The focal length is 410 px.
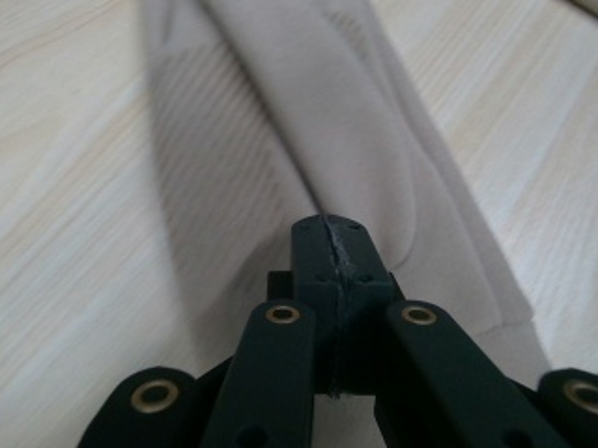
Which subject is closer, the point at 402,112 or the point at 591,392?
the point at 591,392

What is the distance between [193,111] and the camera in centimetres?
12.0

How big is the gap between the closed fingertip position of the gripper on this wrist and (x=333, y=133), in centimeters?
3.4

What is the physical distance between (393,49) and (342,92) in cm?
4.1

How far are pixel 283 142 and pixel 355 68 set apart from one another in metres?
0.04

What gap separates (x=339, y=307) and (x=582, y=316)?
9.3cm

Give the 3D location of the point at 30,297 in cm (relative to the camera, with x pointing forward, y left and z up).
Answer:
(11.0, 7.5, -2.1)

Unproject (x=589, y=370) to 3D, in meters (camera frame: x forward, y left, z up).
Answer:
(0.121, -0.086, -0.043)

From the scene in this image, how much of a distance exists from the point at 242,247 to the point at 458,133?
0.09 meters

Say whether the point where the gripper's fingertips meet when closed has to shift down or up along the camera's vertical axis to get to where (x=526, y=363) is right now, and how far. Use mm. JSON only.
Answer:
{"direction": "down", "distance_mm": 26}

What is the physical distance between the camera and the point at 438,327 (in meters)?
0.07

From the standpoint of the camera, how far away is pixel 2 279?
0.11 m

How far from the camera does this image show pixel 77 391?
105 mm

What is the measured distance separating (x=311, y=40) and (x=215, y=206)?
67 mm

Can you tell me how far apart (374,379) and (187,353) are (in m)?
0.05

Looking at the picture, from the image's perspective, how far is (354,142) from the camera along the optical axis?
118 millimetres

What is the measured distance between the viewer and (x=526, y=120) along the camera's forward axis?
14.7 centimetres

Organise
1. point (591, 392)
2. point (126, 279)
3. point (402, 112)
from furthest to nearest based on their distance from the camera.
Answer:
point (402, 112) > point (126, 279) > point (591, 392)

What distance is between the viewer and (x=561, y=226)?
5.31 inches

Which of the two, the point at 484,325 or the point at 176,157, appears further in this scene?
the point at 176,157

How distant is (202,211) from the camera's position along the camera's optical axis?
11.6 cm

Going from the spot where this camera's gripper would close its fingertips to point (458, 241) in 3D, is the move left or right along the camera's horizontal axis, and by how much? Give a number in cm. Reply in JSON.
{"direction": "right", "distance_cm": 3.5}

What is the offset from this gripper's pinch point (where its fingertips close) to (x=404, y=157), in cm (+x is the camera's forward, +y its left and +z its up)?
(0.3, -2.3, 2.7)

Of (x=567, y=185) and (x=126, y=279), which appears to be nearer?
(x=126, y=279)

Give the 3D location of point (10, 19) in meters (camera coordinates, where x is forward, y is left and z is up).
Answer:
(0.138, 0.100, 0.071)

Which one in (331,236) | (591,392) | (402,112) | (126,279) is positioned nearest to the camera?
(591,392)

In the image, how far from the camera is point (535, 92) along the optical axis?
0.15 metres
